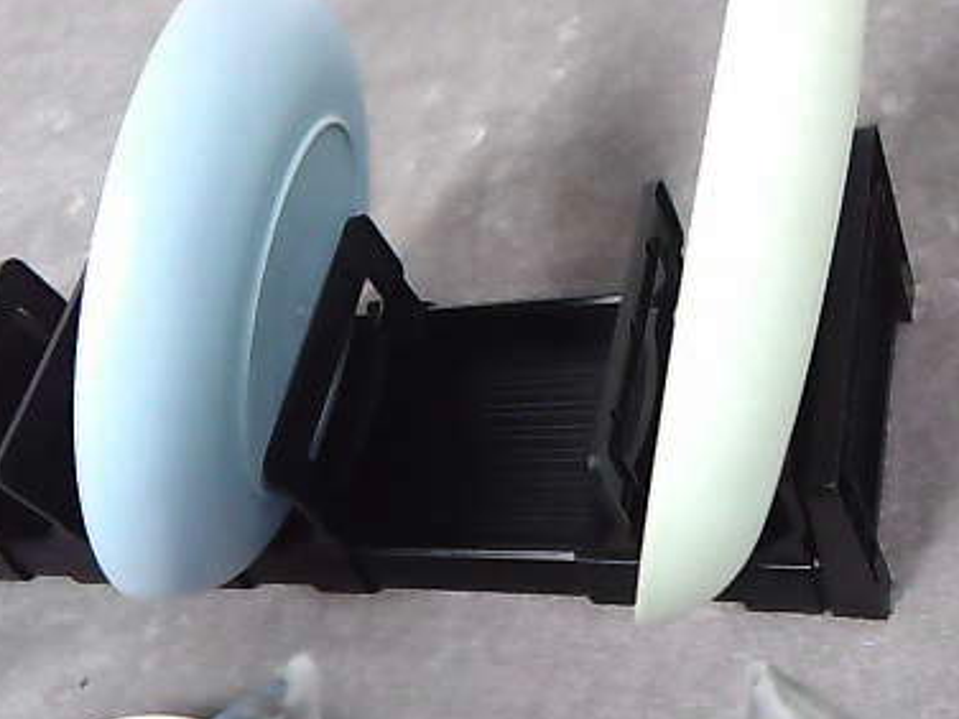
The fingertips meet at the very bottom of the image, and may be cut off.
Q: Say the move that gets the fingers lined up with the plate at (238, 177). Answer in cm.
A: 7.2 cm left, then 3.9 cm up
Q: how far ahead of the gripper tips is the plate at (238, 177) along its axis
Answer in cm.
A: 17.7 cm
